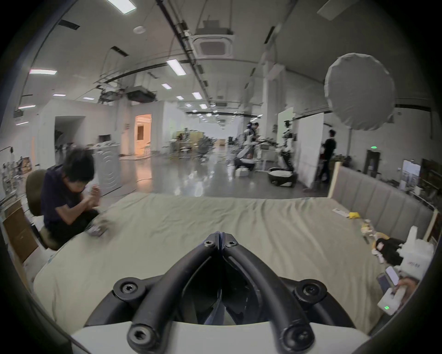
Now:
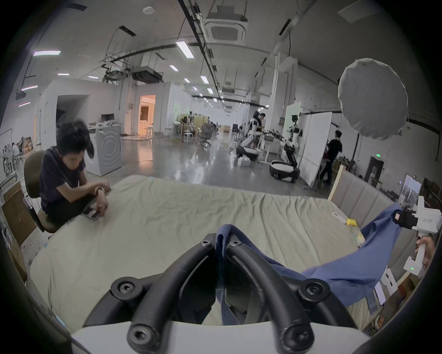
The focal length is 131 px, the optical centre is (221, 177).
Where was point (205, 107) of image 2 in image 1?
[199, 123]
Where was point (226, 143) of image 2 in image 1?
[223, 156]
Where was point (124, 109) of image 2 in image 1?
[121, 129]
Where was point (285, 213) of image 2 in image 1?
[287, 215]
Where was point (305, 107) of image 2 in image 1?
[296, 111]
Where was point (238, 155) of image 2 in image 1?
[236, 167]
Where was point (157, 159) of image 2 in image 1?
[156, 177]
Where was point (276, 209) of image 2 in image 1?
[277, 212]
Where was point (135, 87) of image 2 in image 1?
[130, 107]
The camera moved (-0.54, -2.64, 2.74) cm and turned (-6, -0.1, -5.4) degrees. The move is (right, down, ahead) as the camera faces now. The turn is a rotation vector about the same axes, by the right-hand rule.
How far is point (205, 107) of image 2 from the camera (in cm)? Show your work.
Match in image 1: (199, 123)
Lens distortion: too large to triangulate
Estimated depth ~ 643.2 cm
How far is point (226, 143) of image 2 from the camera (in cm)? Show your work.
Match in image 1: (223, 156)
Lens distortion: small
With the camera's turn undone = (223, 156) rotated by (6, 0.1, 5.4) degrees = (226, 142)
Parallax in y = 142 - 143 = -1 px, too small to triangulate
Estimated depth ~ 592.9 cm
